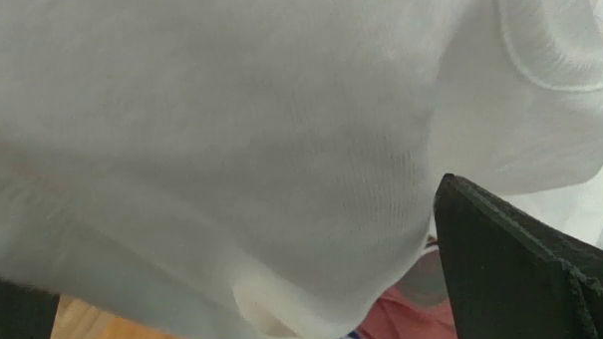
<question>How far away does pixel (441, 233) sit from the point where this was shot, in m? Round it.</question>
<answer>I'd say 0.15 metres.</answer>
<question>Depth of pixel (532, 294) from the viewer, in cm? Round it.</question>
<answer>Somewhere near 10 centimetres.</answer>
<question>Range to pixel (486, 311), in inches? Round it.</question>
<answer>The depth is 5 inches.</answer>
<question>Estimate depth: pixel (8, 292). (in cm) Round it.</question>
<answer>I'd estimate 11 centimetres.</answer>
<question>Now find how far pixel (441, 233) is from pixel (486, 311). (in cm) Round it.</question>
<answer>My estimate is 3 centimetres.</answer>
